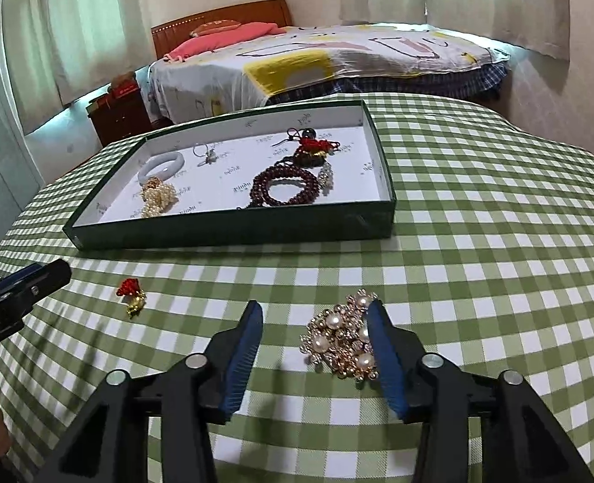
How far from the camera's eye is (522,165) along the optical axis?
242mm

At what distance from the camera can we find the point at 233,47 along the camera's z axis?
1427 millimetres

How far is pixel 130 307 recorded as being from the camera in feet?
0.588

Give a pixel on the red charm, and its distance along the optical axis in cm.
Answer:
(131,290), 18.3 cm

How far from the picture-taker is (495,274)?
6.18 inches

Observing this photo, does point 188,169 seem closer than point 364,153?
No

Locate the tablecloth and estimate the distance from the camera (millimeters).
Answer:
[519,241], 170 millimeters

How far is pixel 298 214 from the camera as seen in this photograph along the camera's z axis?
0.184m

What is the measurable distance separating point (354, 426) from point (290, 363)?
50 millimetres

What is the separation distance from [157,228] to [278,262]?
0.105 m

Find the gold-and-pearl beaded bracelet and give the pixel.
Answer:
[345, 339]

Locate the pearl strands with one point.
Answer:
(159, 195)

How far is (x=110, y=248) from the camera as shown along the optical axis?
0.239 metres

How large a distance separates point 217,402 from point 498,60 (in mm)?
1642

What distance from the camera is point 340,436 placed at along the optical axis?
0.363ft

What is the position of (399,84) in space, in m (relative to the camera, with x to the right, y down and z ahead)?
(0.305, -0.481, 0.714)

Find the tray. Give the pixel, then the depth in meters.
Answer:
(233, 228), 0.201 meters

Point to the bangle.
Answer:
[161, 163]

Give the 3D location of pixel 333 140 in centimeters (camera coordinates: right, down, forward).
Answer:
(4.1, -11.8, 31.1)

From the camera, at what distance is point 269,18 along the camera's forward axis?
6.914 feet

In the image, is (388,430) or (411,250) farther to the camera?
(411,250)

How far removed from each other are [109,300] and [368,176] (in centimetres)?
25.8

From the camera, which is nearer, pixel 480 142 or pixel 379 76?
pixel 480 142
